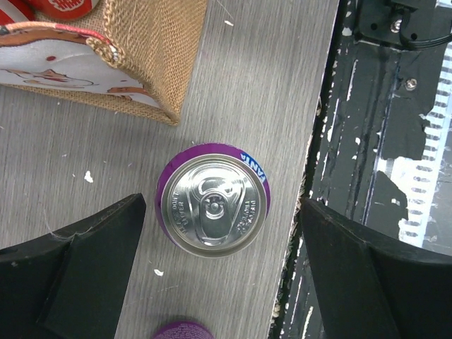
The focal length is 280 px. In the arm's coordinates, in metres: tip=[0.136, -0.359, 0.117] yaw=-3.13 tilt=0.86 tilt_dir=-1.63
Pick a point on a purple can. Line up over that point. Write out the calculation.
Purple can: pixel (214, 205)
Going straight down, the gripper lands at: (221, 202)
Gap right in the image ≈ -0.004 m
Gap up in the image ≈ 0.000 m
Image right, in the arm's axes = (cos(yaw), sin(yaw)) = (cos(-3.13), sin(-3.13)) = (-1.000, -0.012)
Image up, in the arm's axes = (-sin(yaw), cos(yaw)) = (0.012, -1.000)
Move = gap right × image right + gap up × image up = -0.004 × (-1.000, -0.012) + 0.000 × (0.012, -1.000) = (0.004, 0.000) m
Target = tip + move = (0.136, -0.359) + (0.004, 0.000) = (0.140, -0.359) m
Length of the move = √(0.004² + 0.000²) = 0.004 m
Lined up before moving (within 0.02 m)? 0.004 < 0.02, so yes
